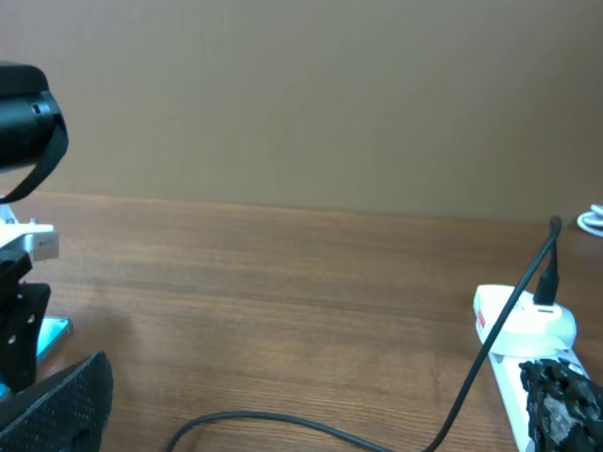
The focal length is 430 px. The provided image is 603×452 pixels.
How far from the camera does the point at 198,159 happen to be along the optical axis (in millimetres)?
640

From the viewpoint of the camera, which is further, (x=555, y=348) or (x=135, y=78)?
(x=135, y=78)

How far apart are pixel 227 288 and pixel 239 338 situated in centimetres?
8.0

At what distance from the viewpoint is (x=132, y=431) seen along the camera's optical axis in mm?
301

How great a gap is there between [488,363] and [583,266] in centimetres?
24.5

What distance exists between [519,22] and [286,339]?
46.0 centimetres

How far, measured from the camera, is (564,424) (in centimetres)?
8.0

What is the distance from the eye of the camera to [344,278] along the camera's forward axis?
0.477 meters

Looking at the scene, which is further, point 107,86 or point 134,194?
point 134,194

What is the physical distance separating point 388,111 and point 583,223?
0.321 m

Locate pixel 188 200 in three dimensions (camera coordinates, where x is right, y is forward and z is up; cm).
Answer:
(-17.0, 66.7, 3.9)

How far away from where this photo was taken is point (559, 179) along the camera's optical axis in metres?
0.582

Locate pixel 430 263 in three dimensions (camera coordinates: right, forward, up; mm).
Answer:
(154, 509, -44)

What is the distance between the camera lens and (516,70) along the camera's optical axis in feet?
1.735

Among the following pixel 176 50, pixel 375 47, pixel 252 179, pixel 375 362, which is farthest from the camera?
pixel 252 179

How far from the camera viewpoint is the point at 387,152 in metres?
0.598

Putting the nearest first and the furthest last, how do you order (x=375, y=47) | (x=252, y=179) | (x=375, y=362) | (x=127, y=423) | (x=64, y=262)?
(x=127, y=423) → (x=375, y=362) → (x=64, y=262) → (x=375, y=47) → (x=252, y=179)

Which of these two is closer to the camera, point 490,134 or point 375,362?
point 375,362

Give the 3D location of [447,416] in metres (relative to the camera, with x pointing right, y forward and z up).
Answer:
(0.107, 0.311, -0.139)

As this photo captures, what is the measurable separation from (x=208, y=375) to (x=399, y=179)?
387 millimetres

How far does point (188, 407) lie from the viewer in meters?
0.319

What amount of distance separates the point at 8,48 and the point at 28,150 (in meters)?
0.464

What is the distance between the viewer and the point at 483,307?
0.390 metres
